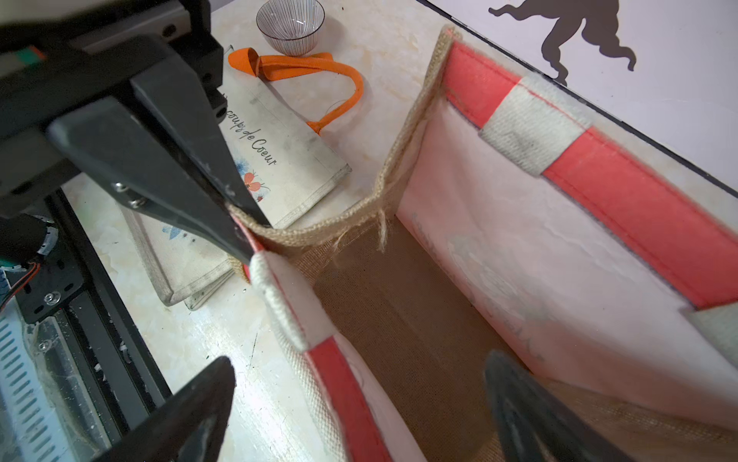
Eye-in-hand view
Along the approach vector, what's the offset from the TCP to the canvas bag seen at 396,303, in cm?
18.4 centimetres
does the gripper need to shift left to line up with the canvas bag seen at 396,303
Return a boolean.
False
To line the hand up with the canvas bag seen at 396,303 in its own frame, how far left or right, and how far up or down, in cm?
Right by 4.3 centimetres, then down by 14.1 centimetres
